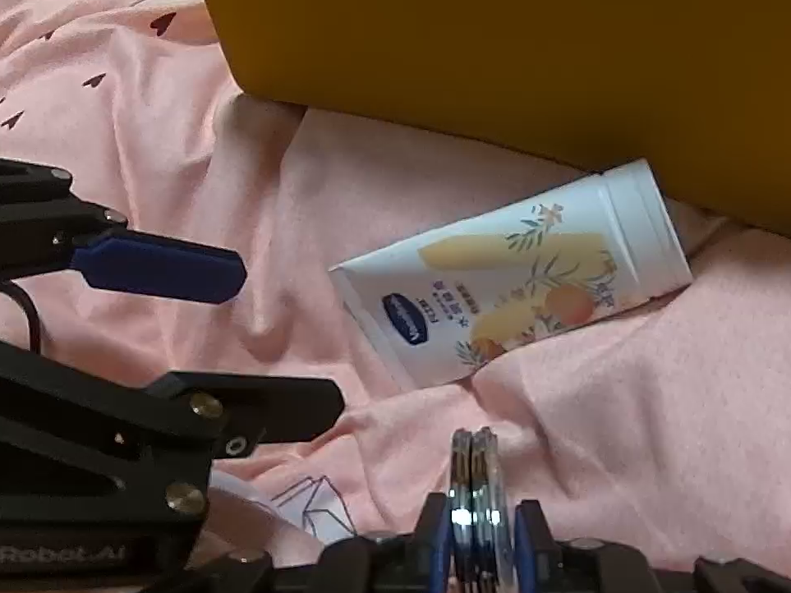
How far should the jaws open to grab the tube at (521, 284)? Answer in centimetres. ~4.4 cm.
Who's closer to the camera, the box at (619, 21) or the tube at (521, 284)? The box.
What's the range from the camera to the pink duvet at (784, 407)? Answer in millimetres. ~150 mm.
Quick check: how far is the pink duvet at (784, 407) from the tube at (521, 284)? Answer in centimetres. ~8.5 cm.
